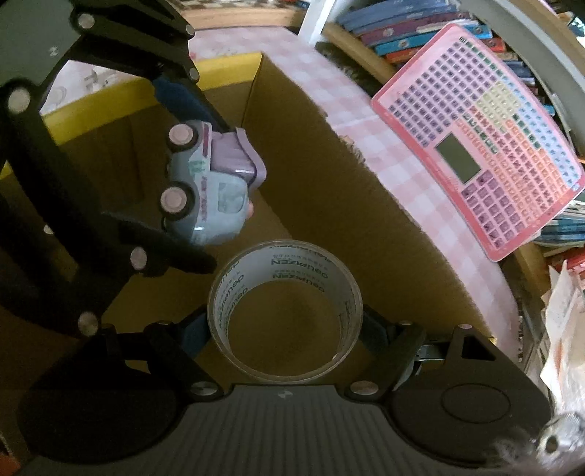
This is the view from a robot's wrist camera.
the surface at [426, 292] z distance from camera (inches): 5.5
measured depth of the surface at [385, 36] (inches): 14.9
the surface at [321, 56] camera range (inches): 16.5
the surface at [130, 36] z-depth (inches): 2.6
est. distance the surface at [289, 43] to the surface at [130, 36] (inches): 18.3
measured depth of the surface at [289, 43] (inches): 16.3
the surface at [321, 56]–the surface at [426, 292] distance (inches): 18.5
